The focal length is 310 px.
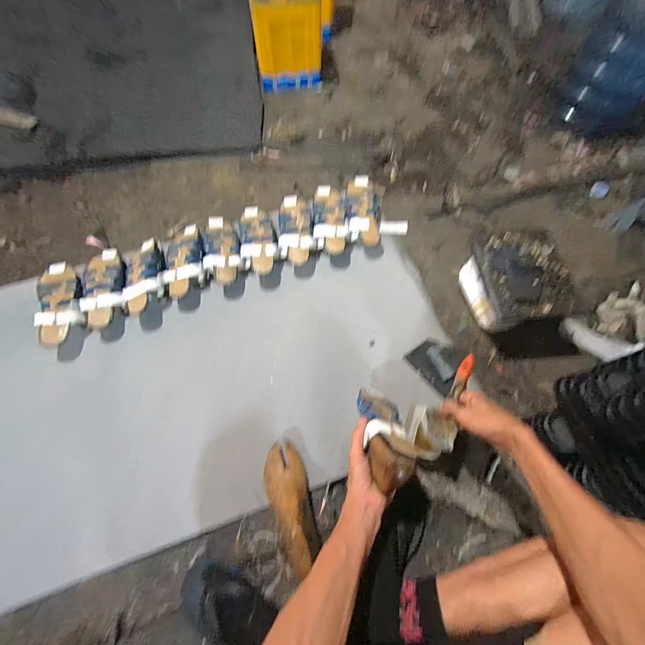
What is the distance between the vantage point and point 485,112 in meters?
1.119

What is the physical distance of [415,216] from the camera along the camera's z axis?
3.060 ft

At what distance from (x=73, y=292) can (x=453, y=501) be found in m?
0.982

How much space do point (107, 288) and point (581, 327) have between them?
1199 millimetres

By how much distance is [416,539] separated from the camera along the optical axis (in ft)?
1.909

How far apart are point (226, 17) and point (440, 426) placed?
1517 mm

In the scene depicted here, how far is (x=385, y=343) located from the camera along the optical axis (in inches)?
29.78

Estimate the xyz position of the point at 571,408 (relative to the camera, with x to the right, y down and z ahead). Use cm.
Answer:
(45.9, 15.8, 56.6)

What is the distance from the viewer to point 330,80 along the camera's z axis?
1.201m

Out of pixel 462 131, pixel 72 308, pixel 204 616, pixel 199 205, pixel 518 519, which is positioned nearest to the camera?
pixel 204 616

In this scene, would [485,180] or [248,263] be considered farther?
[485,180]

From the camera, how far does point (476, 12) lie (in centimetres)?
139.4

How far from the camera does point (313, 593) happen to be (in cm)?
37.1

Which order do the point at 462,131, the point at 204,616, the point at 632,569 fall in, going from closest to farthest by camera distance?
1. the point at 632,569
2. the point at 204,616
3. the point at 462,131

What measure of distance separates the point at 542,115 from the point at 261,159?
1.005m

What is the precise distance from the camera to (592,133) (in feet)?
3.375

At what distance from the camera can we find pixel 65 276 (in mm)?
766

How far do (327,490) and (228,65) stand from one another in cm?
153.3

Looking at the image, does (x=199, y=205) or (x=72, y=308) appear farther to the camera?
(x=199, y=205)

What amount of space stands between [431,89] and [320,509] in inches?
57.08

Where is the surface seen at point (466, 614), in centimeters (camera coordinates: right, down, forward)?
(19.2, 39.1, 41.1)

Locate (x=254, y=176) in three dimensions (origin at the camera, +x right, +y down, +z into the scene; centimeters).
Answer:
(-22.3, -48.1, 101.0)

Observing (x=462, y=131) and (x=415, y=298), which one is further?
(x=462, y=131)
